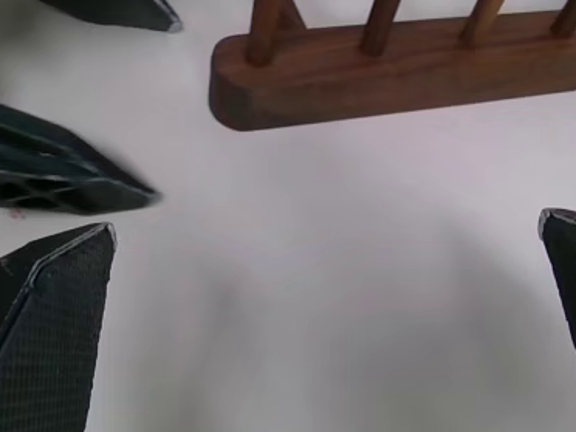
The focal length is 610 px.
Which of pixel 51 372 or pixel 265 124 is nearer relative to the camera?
pixel 51 372

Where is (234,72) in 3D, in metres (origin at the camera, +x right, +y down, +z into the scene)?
(-0.016, -0.043, 0.183)

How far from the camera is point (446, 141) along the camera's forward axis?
206mm

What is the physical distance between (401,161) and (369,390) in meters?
0.078

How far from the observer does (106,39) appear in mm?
208

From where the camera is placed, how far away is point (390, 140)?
20.3 cm

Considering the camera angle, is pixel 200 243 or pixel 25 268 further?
pixel 200 243

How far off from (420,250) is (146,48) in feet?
0.376

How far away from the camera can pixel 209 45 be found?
0.216 meters

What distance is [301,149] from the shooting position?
19.5 centimetres

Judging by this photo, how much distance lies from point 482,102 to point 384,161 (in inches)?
1.97

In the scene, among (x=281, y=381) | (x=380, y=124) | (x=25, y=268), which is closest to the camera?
(x=25, y=268)

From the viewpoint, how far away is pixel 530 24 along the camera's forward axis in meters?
0.213

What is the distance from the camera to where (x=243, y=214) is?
0.177 meters

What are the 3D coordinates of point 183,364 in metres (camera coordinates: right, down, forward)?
(-0.025, 0.036, 0.149)

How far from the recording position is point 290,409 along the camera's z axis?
0.147 m

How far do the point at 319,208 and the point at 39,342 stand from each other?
120 mm

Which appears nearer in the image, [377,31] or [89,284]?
[89,284]

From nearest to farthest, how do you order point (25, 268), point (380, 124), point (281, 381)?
point (25, 268)
point (281, 381)
point (380, 124)

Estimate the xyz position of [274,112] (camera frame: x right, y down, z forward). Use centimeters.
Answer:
(-0.4, -3.3, 19.3)

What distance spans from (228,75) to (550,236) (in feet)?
0.359

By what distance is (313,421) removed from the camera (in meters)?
0.147

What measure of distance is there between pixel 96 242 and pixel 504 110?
169 mm
